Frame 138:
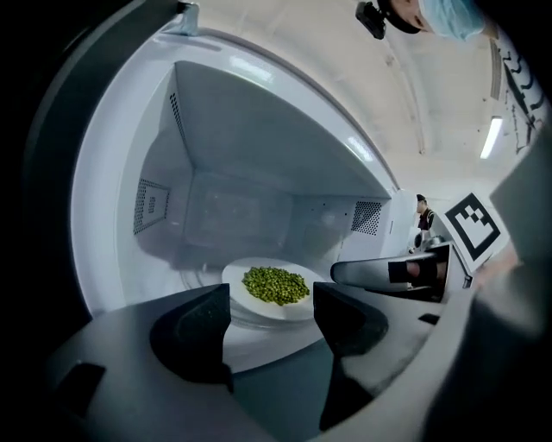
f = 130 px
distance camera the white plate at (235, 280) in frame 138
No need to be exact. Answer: 6 inches or so.
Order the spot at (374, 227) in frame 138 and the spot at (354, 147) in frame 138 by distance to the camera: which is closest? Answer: Pretty sure it's the spot at (354, 147) in frame 138.
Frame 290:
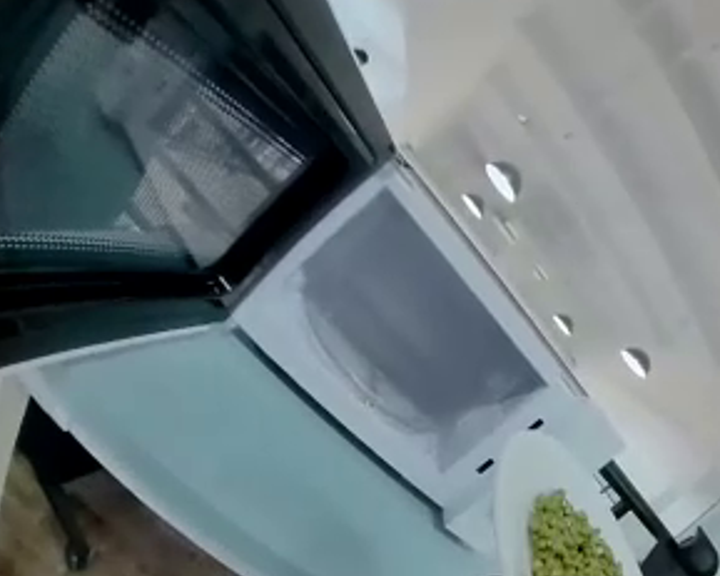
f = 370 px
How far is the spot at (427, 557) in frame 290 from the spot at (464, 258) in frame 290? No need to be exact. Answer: Around 13 inches.
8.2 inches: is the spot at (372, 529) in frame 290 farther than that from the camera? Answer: Yes
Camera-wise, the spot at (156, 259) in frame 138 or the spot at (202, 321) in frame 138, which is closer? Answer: The spot at (202, 321) in frame 138 is closer to the camera.
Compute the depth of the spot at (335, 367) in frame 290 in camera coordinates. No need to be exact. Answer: 17 inches, roughly.
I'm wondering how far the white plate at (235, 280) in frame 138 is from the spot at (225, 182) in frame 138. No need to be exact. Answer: Around 9 inches, point to point.
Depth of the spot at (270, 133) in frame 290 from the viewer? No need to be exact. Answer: Maybe 10 inches.
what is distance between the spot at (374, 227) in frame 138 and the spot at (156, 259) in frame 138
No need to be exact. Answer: They're about 13 inches apart.
